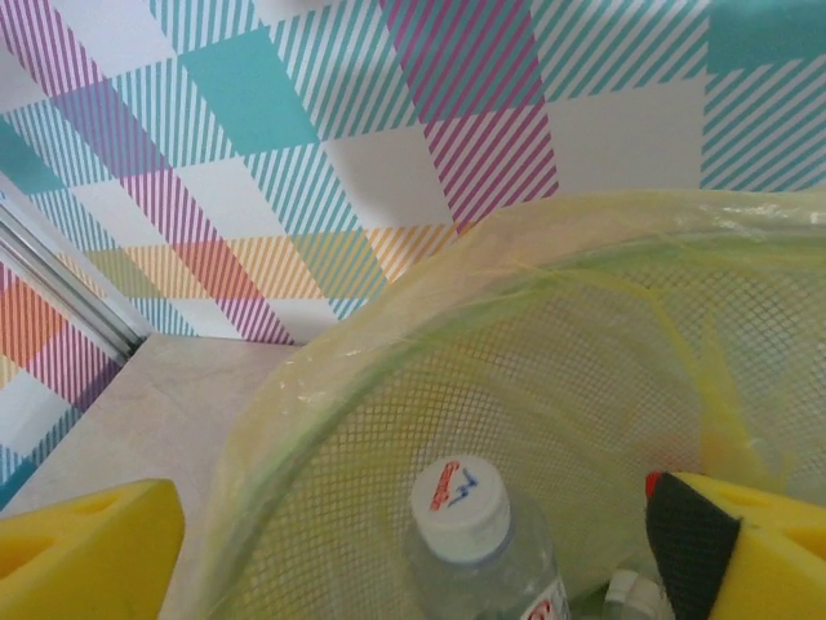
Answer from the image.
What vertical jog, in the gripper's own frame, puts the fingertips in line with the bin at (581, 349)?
down by 2.4 cm
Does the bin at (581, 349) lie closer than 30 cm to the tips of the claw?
yep
